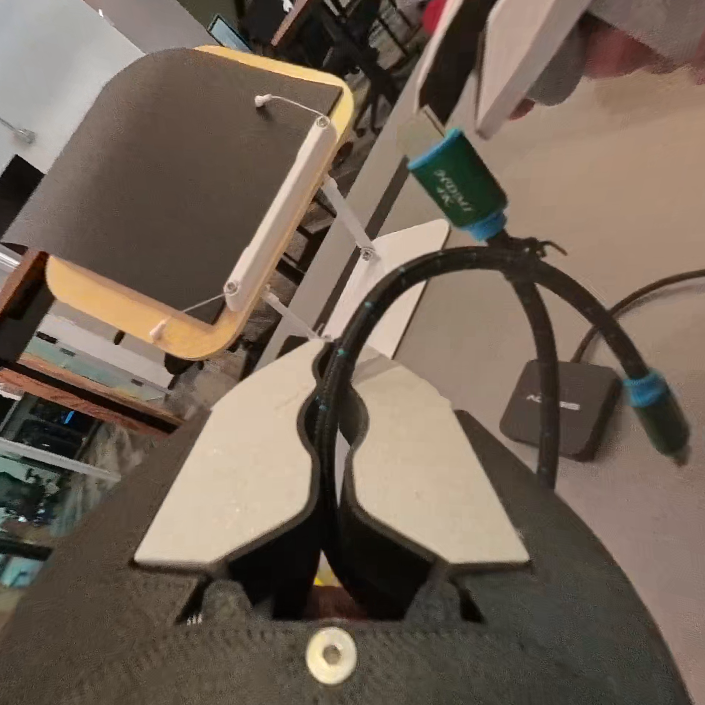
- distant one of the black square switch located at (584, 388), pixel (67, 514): Pixel (67, 514).
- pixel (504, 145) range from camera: 48.0 centimetres.
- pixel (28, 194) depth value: 149.3 centimetres.
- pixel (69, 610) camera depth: 5.3 centimetres.
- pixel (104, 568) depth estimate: 5.9 centimetres.
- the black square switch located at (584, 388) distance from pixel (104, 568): 27.2 centimetres.
